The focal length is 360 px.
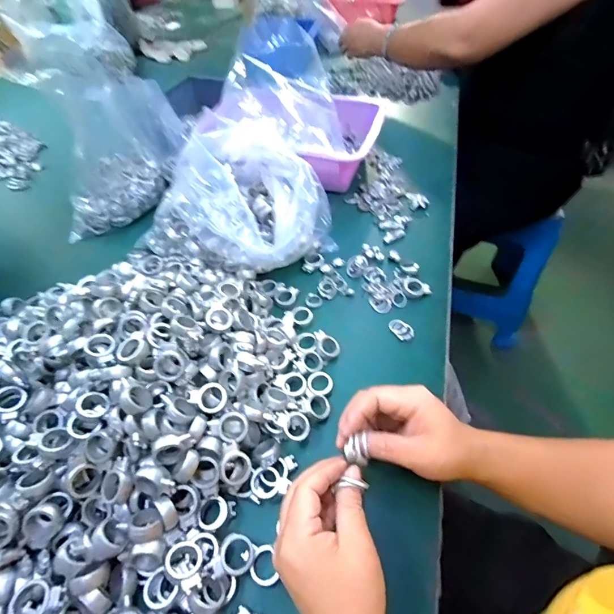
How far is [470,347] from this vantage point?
111.9 centimetres

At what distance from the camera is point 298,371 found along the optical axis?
1.249 ft

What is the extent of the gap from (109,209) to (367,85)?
27.77 inches

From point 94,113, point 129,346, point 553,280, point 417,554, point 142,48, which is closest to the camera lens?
point 417,554

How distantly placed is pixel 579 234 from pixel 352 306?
4.520 feet

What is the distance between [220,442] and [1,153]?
776 mm

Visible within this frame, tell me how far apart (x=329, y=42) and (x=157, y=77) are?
1.670 feet

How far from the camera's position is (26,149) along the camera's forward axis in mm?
720

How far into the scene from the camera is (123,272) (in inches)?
15.84

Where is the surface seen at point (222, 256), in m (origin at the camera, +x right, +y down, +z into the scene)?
(-0.109, -0.065, 0.463)

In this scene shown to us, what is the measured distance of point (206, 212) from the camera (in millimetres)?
452

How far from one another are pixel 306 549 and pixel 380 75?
3.356 feet

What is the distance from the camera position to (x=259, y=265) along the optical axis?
0.465m

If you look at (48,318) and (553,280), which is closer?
(48,318)

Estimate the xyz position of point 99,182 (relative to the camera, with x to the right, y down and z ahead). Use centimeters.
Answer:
(-34.2, -20.6, 59.1)

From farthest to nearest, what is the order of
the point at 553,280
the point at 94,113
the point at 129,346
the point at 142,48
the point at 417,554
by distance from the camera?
the point at 553,280 > the point at 142,48 > the point at 94,113 > the point at 129,346 > the point at 417,554

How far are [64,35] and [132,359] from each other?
960 millimetres

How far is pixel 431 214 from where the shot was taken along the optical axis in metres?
0.566

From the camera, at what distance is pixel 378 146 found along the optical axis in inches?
26.87

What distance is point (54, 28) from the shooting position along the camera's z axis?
84.7 cm

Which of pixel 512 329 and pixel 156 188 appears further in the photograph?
pixel 512 329

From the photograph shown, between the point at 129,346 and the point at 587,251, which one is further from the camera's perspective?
the point at 587,251

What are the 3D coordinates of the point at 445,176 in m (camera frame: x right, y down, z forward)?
(0.242, -0.228, 0.627)
